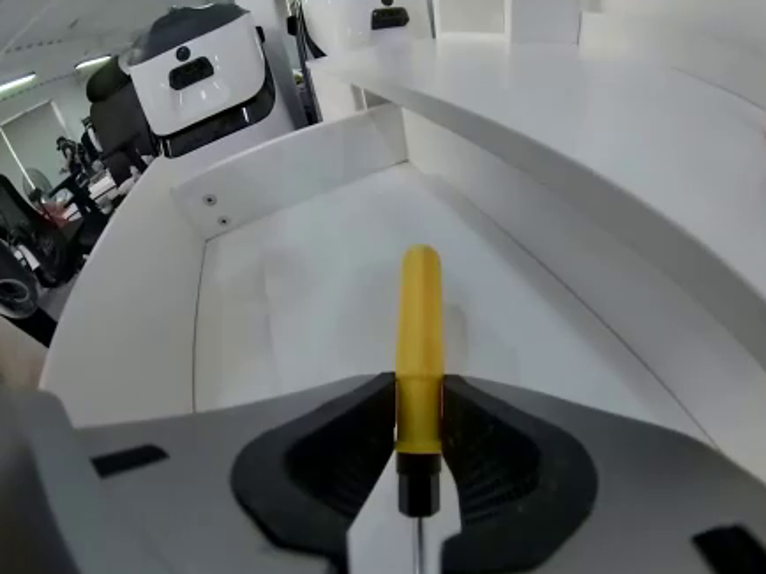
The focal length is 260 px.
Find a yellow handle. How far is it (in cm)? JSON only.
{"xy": [420, 285], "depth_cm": 12.6}
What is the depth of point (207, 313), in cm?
20.2
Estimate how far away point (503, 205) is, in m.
0.211
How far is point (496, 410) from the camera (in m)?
0.072
